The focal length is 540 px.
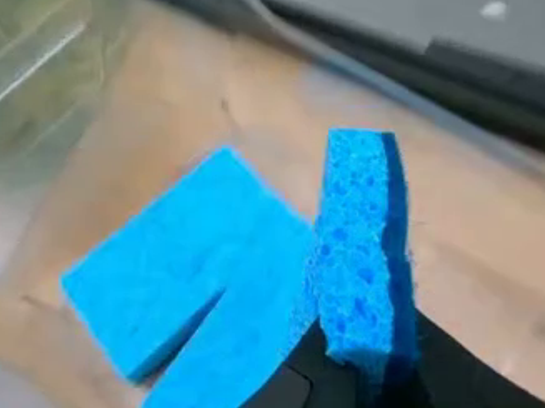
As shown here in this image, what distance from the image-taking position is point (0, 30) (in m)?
0.256

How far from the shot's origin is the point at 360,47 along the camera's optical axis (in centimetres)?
29.0

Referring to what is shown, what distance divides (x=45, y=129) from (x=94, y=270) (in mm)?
110

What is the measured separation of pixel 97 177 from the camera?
304 mm

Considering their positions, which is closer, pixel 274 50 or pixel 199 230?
pixel 199 230

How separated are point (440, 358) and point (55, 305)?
9.46 inches

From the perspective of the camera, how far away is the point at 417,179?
0.262 meters

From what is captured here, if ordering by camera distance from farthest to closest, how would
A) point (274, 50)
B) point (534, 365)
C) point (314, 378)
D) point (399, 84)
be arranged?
point (274, 50) > point (399, 84) > point (534, 365) > point (314, 378)

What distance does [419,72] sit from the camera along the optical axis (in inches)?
10.73

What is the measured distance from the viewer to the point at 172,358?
0.771 ft

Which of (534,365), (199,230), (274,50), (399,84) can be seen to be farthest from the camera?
(274,50)

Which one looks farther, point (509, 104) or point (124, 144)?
point (124, 144)

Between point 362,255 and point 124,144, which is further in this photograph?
point 124,144

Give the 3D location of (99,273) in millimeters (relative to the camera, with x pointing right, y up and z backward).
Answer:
(-79, -32, -251)

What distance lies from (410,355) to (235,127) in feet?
0.782

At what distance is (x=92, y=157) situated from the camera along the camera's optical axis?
1.020 feet

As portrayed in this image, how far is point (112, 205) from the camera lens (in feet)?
0.961

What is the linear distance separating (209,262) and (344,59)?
5.42 inches

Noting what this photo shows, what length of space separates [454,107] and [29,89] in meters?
0.220

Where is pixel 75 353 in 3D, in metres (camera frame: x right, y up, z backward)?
(-0.093, -0.072, -0.258)

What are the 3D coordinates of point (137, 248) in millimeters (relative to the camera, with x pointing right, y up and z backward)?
(-62, -21, -252)

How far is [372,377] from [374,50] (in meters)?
0.241

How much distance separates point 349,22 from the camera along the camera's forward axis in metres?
0.297
